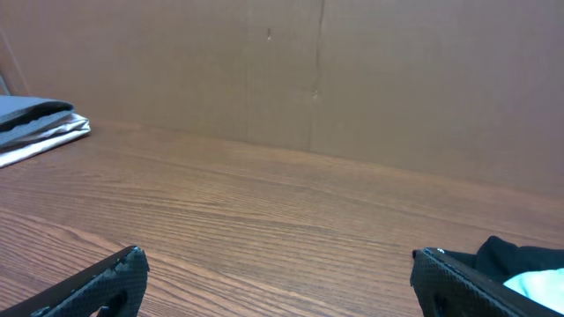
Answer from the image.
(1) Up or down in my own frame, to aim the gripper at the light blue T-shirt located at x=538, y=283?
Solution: Down.
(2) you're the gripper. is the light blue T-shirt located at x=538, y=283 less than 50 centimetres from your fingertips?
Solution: Yes.
